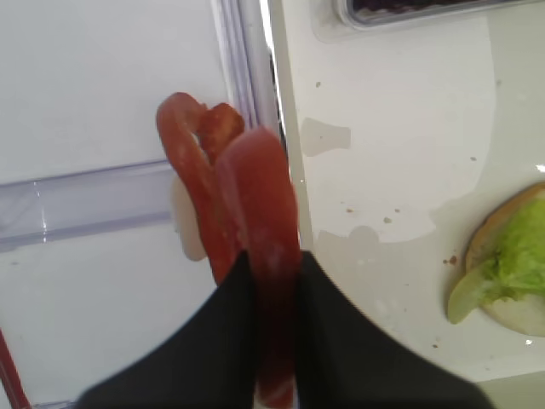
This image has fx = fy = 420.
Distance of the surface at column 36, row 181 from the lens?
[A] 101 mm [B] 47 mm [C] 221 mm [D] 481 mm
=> C
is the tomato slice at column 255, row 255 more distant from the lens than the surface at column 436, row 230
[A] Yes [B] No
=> B
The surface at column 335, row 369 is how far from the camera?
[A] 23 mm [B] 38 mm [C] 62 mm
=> C
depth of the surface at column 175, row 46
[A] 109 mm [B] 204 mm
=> B
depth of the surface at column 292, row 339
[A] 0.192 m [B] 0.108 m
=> B
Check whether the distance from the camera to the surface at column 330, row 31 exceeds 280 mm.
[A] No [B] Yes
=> A
